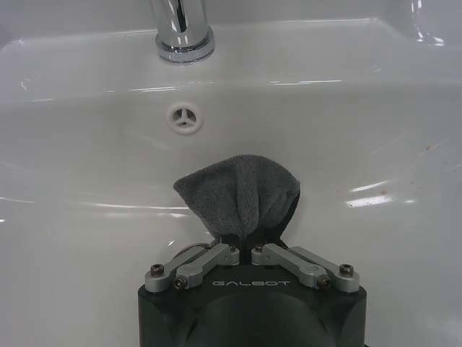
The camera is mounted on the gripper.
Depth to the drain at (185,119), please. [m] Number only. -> 0.210
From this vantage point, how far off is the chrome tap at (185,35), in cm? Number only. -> 21.0
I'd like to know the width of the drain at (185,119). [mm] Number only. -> 27
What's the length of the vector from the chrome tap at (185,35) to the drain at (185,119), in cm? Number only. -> 6.3
